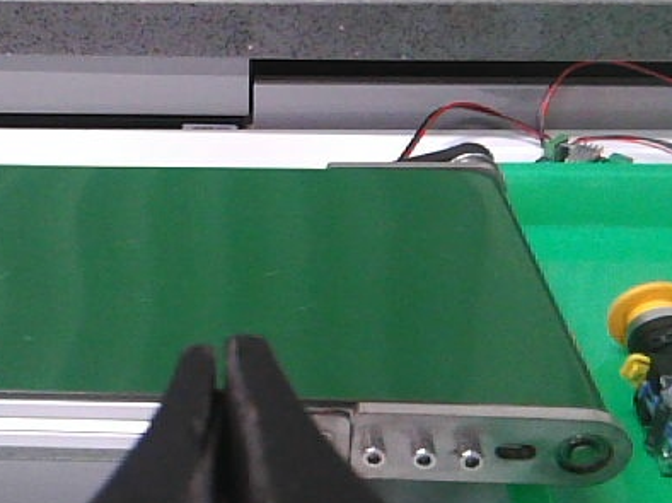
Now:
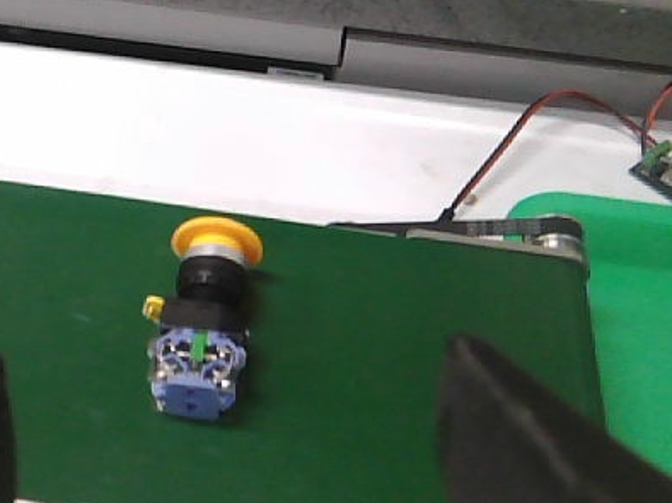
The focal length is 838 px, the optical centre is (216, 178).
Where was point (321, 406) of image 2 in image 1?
[254, 290]
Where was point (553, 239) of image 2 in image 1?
[465, 158]
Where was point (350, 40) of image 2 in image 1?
[257, 84]
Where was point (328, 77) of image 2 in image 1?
[241, 126]
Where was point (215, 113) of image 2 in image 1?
[134, 155]
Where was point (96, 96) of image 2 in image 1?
[14, 153]
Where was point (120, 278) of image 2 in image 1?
[37, 221]
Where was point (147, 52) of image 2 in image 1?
[64, 121]
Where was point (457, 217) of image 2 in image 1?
hidden
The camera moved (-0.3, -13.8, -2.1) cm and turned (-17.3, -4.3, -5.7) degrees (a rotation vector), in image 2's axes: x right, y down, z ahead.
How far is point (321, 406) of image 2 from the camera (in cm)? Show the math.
Match in image 1: (254, 290)
Lens distortion: small
Corrected for the turn = (254, 290) rotated by (17.3, 4.3, 5.7) degrees = (319, 42)
Parallax in y = 42 - 406 = -364 px
Pixels from centre = 42 - 178 = -136 px
Depth = (focal length * move down - pixels from centre * move ahead) / parallax = (838 * (-13.8) - (-136) * (-2.1)) / (-364) = (-11564.4 - 285.6) / (-364) = -11850 / (-364) = 32.6 cm
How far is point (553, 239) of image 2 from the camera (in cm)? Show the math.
Match in image 1: (465, 158)
Lens distortion: small
Corrected for the turn = (465, 158) rotated by (17.3, 4.3, 5.7) degrees = (564, -78)
Parallax in y = -78 - 239 = -317 px
Pixels from centre = -78 - 178 = -256 px
Depth = (focal length * move down - pixels from centre * move ahead) / parallax = (838 * (-13.8) - (-256) * (-2.1)) / (-317) = (-11564.4 - 537.6) / (-317) = -12102 / (-317) = 38.2 cm
